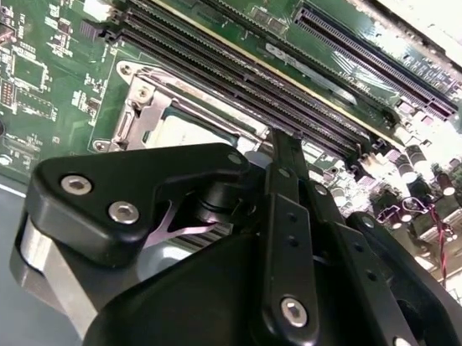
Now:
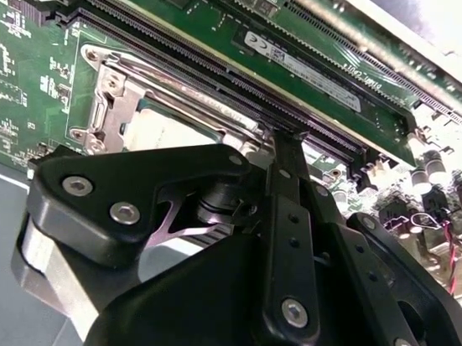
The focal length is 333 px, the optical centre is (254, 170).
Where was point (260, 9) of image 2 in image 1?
[273, 28]
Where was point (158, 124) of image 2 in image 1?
[180, 130]
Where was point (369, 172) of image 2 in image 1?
[364, 162]
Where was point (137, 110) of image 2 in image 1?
[162, 118]
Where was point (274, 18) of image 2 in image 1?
[284, 34]
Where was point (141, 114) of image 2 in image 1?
[165, 121]
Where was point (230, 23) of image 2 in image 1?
[252, 36]
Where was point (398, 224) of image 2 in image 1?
[391, 214]
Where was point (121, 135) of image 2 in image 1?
[144, 142]
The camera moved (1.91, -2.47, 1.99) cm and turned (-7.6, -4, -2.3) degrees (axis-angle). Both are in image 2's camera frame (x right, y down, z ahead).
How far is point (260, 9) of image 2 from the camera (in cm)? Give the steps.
Same point in image 1: (273, 28)
Lens distortion: small
With the camera's turn undone = (273, 28) rotated by (7.6, 4, 2.3) degrees = (306, -28)
Disparity in x = 306 - 260 = 46 px
Pixels from centre = 306 - 254 = 52 px
Depth = (focal length * move right - pixels from centre * move ahead) / disparity = (333 * 1.91 - 52 * 1.99) / 46 = (636.03 - 103.48) / 46 = 532.55 / 46 = 11.6 cm
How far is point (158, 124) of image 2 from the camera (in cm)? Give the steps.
Same point in image 1: (180, 130)
Lens distortion: small
With the camera's turn undone = (180, 130) rotated by (7.6, 4, 2.3) degrees = (205, 82)
Disparity in x = 205 - 158 = 47 px
Pixels from centre = 205 - 254 = -49 px
Depth = (focal length * move right - pixels from centre * move ahead) / disparity = (333 * 1.91 - (-49) * 1.99) / 47 = (636.03 - (-97.51)) / 47 = 733.54 / 47 = 15.6 cm
